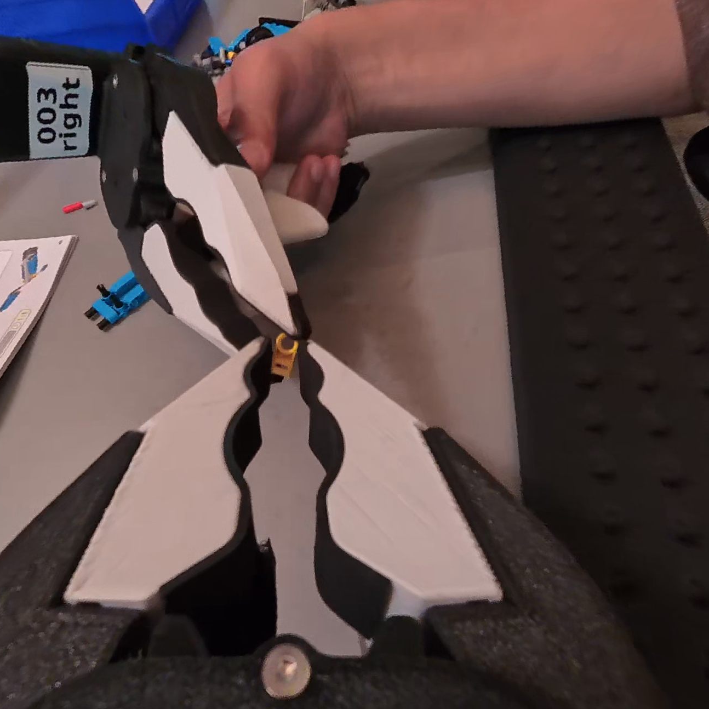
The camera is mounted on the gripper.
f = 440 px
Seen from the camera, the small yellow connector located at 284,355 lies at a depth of 14.4 cm.
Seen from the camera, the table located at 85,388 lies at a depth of 24.9 cm.
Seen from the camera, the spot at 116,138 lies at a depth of 19.7 cm.
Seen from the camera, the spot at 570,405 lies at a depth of 21.3 cm.
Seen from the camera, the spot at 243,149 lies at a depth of 20.3 cm.
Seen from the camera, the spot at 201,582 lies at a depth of 6.1 cm.
